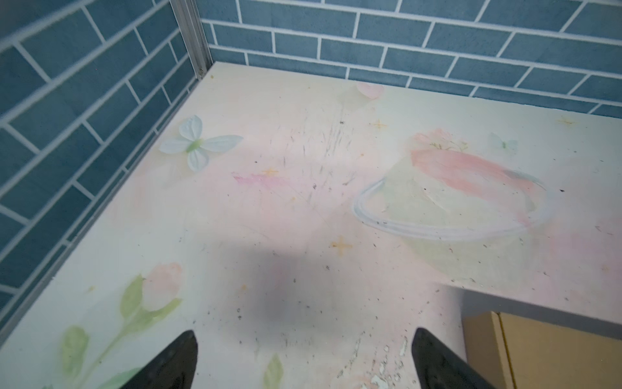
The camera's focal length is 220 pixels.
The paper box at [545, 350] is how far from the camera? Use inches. 6.7in
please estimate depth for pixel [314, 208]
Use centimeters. 28.0cm
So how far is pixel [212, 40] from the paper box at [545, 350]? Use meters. 0.650m
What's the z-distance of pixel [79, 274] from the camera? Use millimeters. 233mm
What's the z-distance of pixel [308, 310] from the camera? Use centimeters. 22.0cm
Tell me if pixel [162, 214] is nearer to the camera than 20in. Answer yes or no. Yes
